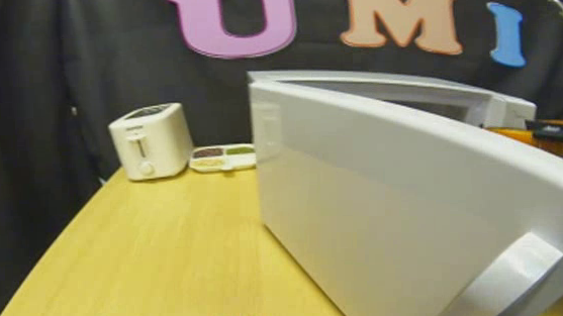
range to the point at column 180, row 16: 70 cm
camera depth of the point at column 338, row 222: 25 cm
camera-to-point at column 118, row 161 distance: 82 cm
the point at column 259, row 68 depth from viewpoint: 77 cm
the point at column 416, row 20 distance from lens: 73 cm
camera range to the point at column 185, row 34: 72 cm
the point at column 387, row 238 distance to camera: 20 cm
